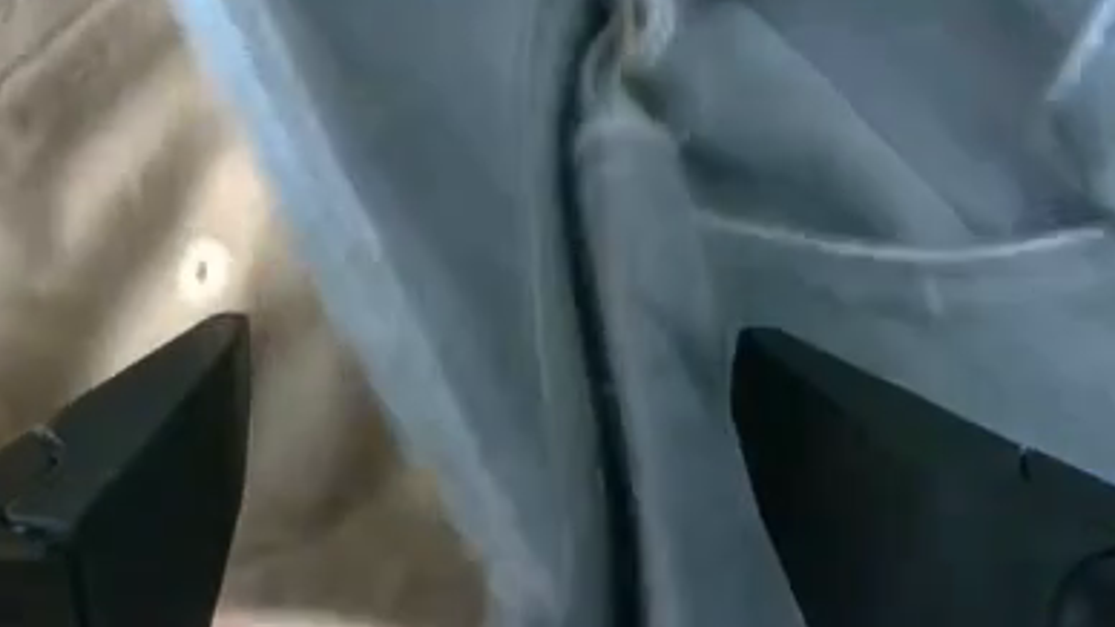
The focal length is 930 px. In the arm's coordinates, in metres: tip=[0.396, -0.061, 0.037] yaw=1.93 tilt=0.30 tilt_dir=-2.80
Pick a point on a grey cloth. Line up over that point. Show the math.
Grey cloth: at (938, 133)
Spot straight below the gripper: (529, 376)
Offset right in the image ~ 0.051 m
Offset up in the image ~ 0.029 m
Image right, in the arm's axes = (cos(yaw), sin(yaw)) = (cos(1.93), sin(1.93)) = (-0.352, 0.936)
Image up, in the arm's axes = (-sin(yaw), cos(yaw)) = (-0.936, -0.352)
Move = offset right * image right + offset up * image up = 0.051 * (-0.352, 0.936) + 0.029 * (-0.936, -0.352) = (-0.045, 0.038) m
Goal = tip + move = (0.396, -0.061) + (-0.045, 0.038) = (0.351, -0.023) m
Length of the move = sqrt((-0.045)**2 + 0.038**2) = 0.059 m
Already lined up (within 0.02 m)? 0.059 >= 0.02, so no
